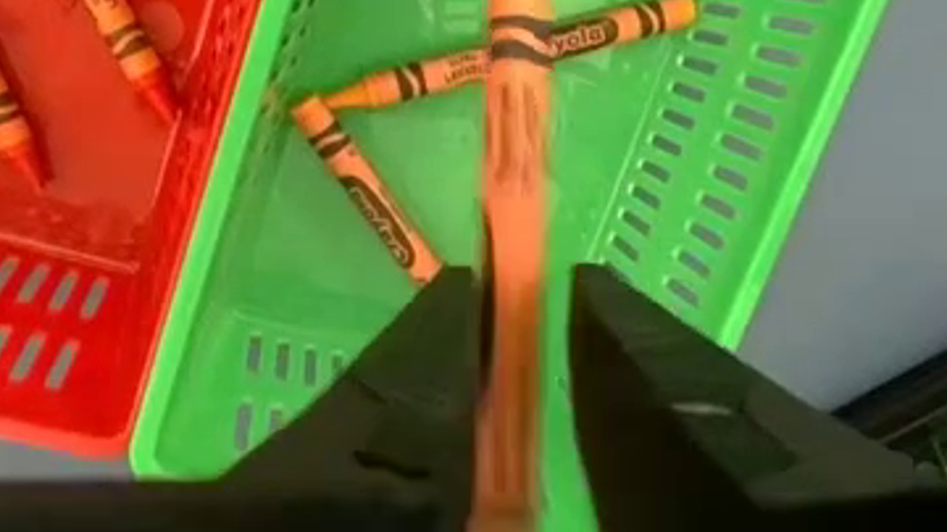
<question>Which way, left or right, should you tell someone standing behind the camera and facing the same way to turn so the green tray near (740, 117) is straight ahead?</question>
<answer>Right</answer>
<question>If the green tray near (740, 117) were slid sideways to the nearer side edge of the photo, which edge would it reach, right or left?</question>
<answer>Right</answer>
